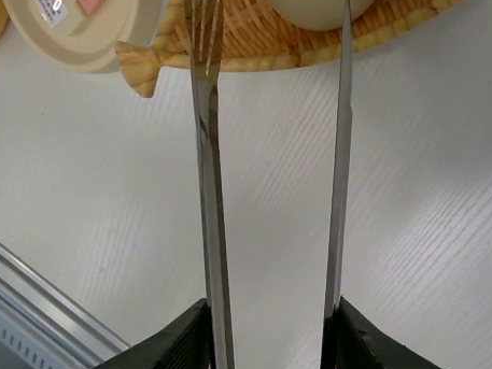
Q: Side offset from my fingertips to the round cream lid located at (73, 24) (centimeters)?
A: 12.6 centimeters to the left
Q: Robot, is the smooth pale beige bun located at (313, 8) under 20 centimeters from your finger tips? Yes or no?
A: yes
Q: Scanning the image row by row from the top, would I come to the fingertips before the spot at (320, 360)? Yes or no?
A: yes
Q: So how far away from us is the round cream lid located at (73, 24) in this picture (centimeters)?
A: 26.3 centimeters
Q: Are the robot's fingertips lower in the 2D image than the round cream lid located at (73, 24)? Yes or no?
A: yes
